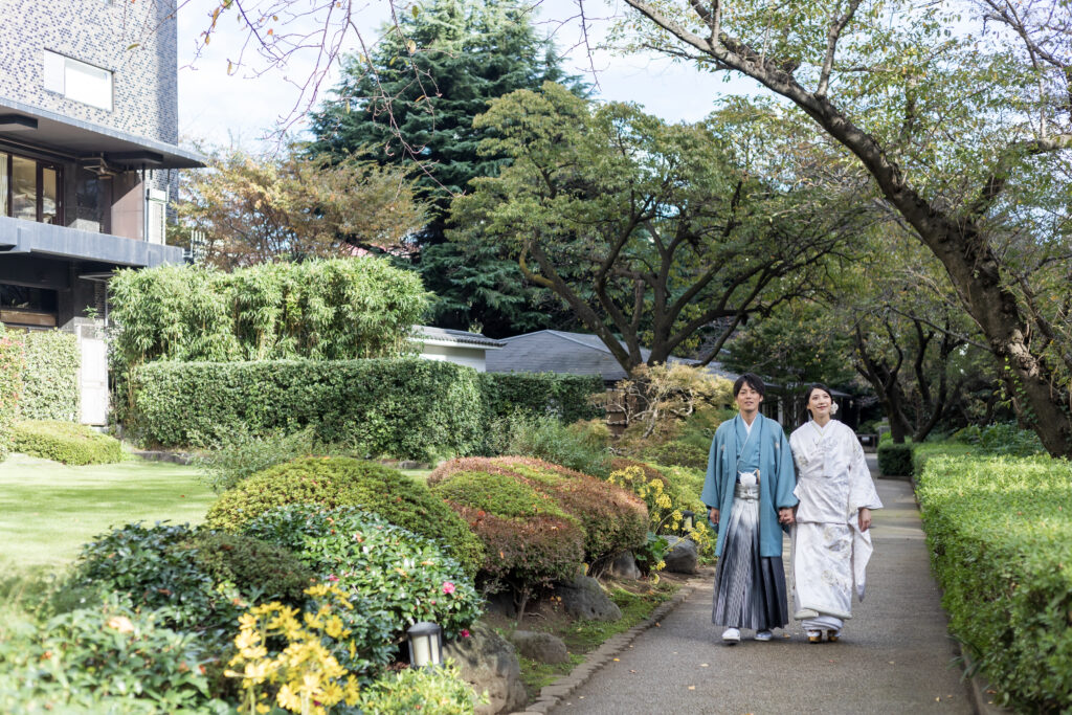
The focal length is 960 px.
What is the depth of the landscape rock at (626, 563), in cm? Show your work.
Endpoints: (608, 571), (640, 571)
True size ~ 33.1 cm
Size in pixels = 640 - 608 = 32 px
Distance = focal length * true size / size in pixels = 960 * 33.1 / 32 = 993.0 cm
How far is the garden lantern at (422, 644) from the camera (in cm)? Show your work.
Endpoints: (424, 621), (424, 666)
True size ~ 23.5 cm
Size in pixels = 666 - 621 = 45 px
Distance = focal length * true size / size in pixels = 960 * 23.5 / 45 = 501.3 cm
